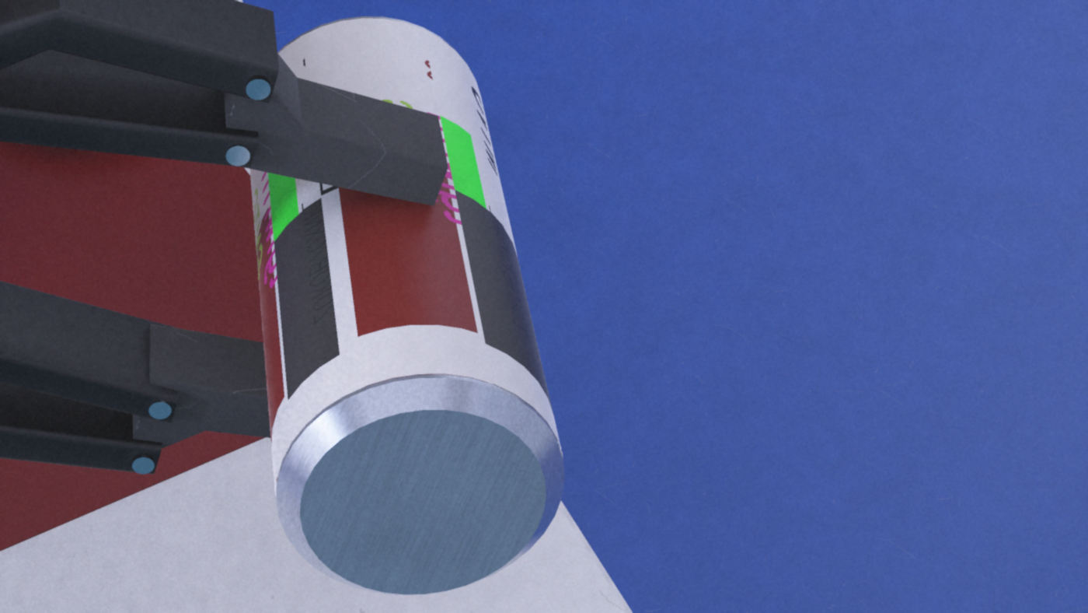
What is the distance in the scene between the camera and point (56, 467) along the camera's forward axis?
57.1 centimetres

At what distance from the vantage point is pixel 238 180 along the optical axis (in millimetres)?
648

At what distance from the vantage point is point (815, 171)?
172.3 centimetres

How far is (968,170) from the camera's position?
1.725 meters

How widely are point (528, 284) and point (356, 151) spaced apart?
1.192m

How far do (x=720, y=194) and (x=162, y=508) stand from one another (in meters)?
1.170

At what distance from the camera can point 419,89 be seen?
1.602 feet

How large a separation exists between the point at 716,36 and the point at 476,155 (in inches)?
54.23

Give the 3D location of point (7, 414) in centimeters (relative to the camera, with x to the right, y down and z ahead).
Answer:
(-10.9, 2.2, 47.2)

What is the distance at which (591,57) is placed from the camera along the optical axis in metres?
1.818

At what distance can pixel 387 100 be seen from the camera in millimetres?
481

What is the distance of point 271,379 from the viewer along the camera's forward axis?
1.442 feet

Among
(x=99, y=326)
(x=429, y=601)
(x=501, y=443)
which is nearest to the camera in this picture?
(x=501, y=443)

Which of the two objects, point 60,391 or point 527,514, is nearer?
point 527,514

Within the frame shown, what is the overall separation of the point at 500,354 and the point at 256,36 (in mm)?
76

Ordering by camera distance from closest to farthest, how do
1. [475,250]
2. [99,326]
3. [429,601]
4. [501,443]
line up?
[501,443] < [475,250] < [99,326] < [429,601]

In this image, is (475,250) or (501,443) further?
(475,250)

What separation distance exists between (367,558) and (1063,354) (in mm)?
1225

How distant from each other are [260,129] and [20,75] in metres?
0.046

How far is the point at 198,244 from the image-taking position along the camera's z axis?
629 millimetres

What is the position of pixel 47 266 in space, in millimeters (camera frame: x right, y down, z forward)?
(-133, -11, 622)

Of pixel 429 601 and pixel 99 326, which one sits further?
pixel 429 601

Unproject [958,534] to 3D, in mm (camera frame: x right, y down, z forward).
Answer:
(263, 144, 1475)
